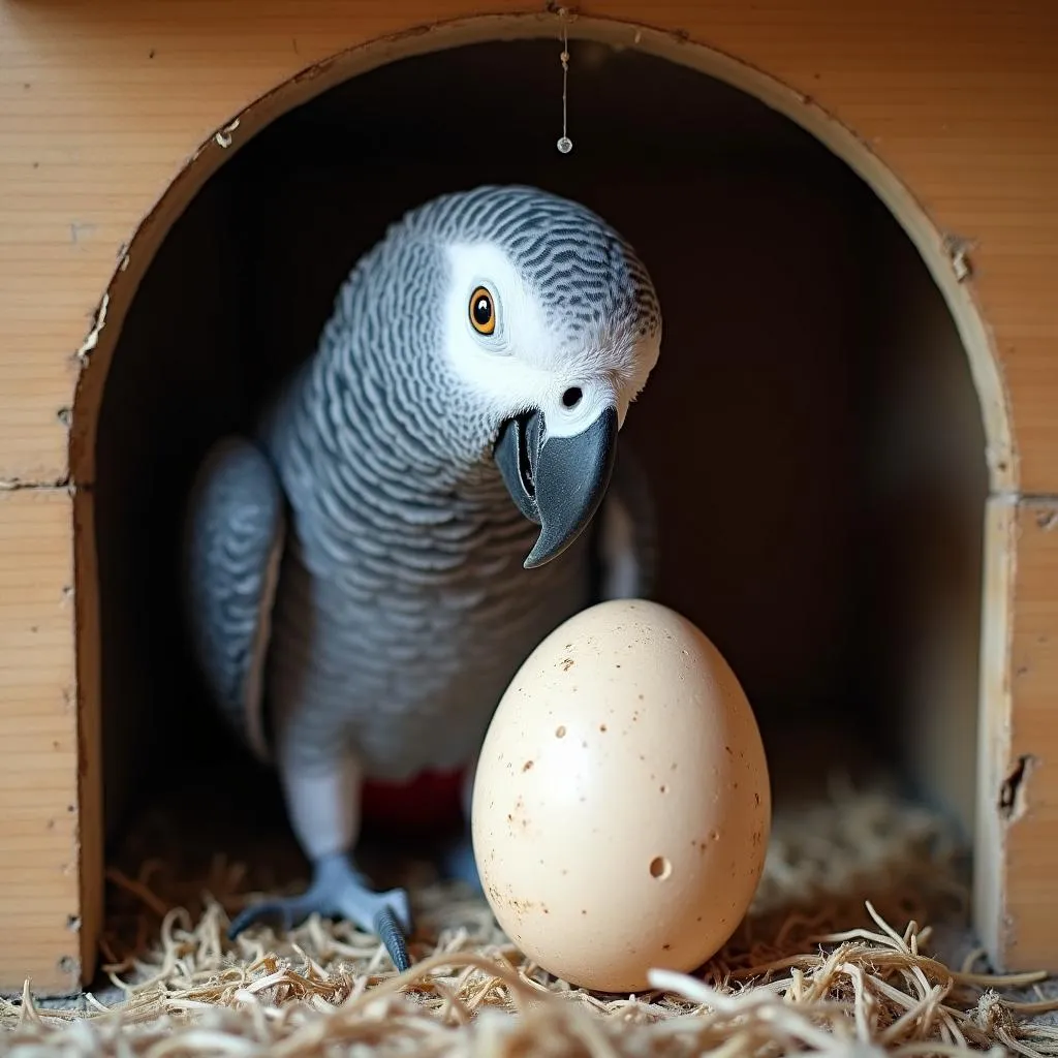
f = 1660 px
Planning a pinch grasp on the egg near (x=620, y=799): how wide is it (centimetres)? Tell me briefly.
The egg near (x=620, y=799) measures 6.9 centimetres across.
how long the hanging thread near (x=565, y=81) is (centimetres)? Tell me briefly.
The maximum extent of the hanging thread near (x=565, y=81) is roughly 3.7 centimetres.
